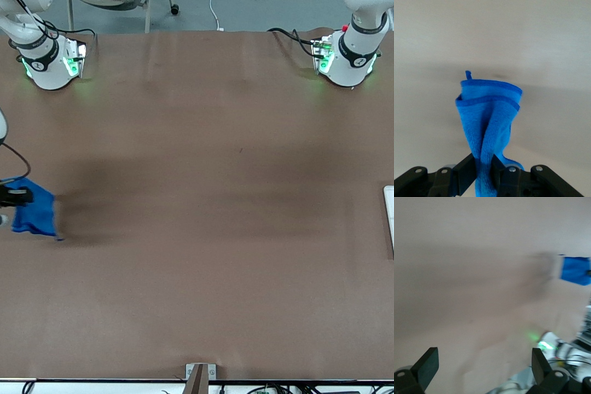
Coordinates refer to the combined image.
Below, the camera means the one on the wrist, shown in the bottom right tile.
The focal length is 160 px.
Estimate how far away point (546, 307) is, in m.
1.051
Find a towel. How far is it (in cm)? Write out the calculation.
Position in the image: (575, 269)
Endpoints: (561, 271), (588, 271)
Apparent size = 588 − 561 = 27 px
True size ≈ 12.7 cm
Distance = focal length × true size / apparent size = 160 × 12.7 / 27 = 75.3 cm
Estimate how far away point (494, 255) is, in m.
0.650
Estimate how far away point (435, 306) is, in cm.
56.3
